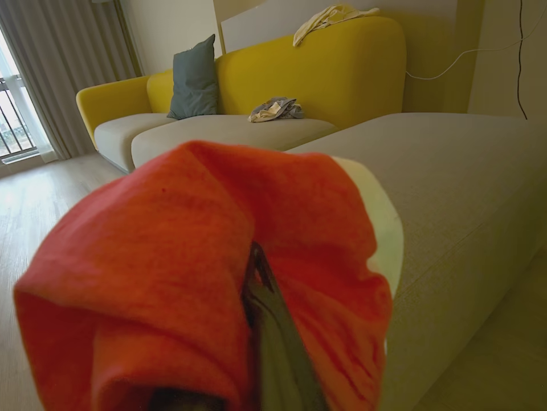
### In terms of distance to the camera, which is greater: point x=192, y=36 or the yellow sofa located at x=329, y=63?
Point x=192, y=36, it's more distant.

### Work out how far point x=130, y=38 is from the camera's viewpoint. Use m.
Looks like 3.00 metres.

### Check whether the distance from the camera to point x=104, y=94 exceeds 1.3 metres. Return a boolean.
True

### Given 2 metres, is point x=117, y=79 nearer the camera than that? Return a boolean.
False

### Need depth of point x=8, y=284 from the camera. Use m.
Close to 0.97 metres.

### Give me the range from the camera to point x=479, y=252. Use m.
Somewhere near 0.42 metres.

